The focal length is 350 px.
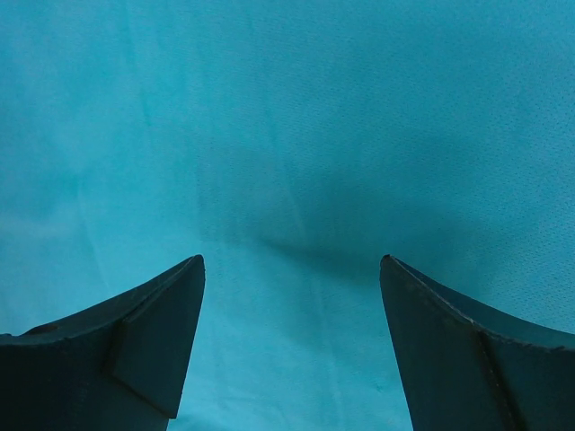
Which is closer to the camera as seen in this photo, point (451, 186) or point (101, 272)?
point (451, 186)

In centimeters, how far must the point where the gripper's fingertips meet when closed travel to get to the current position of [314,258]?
2.1

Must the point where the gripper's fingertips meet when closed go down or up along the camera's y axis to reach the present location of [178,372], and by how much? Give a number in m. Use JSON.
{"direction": "down", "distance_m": 0.031}

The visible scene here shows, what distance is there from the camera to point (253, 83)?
0.473 feet

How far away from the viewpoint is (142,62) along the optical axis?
0.511 feet

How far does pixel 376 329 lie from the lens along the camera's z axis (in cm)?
17.2

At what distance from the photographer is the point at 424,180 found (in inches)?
5.44

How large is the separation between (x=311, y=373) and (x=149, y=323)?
129 millimetres

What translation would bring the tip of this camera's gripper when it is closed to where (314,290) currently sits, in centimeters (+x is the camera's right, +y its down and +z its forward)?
(1.1, 1.6, 2.5)

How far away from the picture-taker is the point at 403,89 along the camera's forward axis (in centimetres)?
12.8

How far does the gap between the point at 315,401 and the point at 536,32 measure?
0.655 feet

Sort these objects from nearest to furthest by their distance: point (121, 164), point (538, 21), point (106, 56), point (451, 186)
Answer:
point (538, 21) → point (451, 186) → point (106, 56) → point (121, 164)

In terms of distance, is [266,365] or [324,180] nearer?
[324,180]

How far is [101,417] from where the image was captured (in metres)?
0.071

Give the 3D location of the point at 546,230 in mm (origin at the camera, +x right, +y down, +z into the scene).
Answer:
(95, 3, 131)

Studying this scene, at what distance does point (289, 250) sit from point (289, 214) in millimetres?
19

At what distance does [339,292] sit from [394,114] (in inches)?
3.34

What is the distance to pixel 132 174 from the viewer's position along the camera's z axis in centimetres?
18.1

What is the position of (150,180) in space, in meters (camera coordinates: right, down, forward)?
(-0.073, -0.020, 0.179)

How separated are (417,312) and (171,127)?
0.132 m

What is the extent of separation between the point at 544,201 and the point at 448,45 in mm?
66

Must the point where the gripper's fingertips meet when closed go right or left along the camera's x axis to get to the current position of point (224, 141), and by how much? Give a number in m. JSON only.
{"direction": "left", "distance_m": 0.030}

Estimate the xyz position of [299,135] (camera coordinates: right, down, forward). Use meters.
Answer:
(0.002, -0.036, 0.146)

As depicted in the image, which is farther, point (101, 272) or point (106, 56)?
point (101, 272)

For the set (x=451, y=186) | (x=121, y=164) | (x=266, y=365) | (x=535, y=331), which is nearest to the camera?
(x=535, y=331)

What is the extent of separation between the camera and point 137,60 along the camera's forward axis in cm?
15.6

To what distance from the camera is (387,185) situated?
0.470 feet
